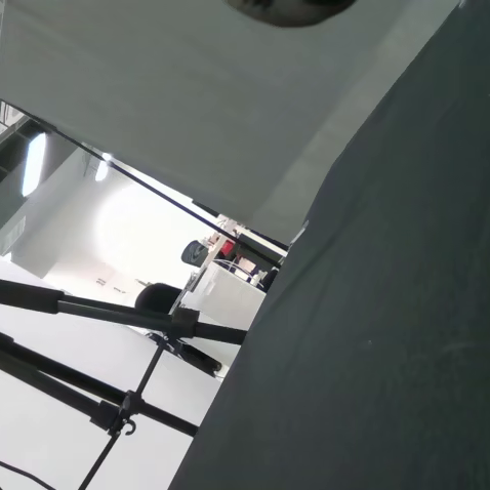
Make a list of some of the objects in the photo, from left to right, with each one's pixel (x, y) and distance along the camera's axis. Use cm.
1. ceiling light: [36, 149], 707.5 cm
2. black office chair: [195, 254], 654.6 cm

